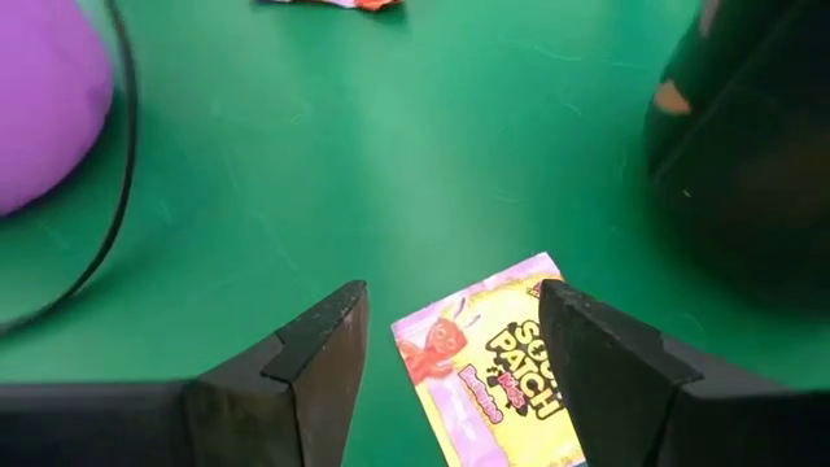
**Question:** Please give the horizontal and the vertical move that line up the jaws with the yellow packet at (492, 367). [metres] Use signs: + is right and down.
**Answer:** +0.023, +0.061

**Question:** If we only count the gripper's forward direction, how far is the yellow packet at (492, 367) from the fingertips (metres)?
**Answer:** 0.051

